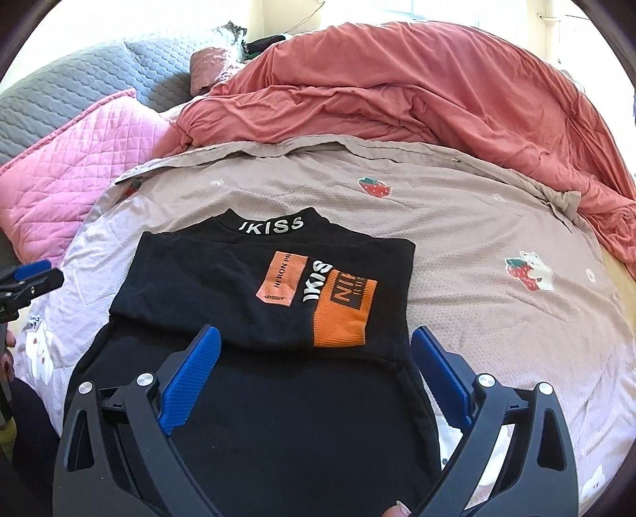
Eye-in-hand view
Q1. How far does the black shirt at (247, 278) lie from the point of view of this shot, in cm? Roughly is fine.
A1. 26 cm.

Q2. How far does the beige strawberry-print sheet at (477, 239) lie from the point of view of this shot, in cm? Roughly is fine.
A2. 32 cm.

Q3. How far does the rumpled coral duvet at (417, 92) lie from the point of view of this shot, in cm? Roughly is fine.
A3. 44 cm.

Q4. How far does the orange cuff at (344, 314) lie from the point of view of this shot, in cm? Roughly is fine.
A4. 23 cm.

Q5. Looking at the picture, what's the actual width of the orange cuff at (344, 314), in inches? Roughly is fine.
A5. 2 in.

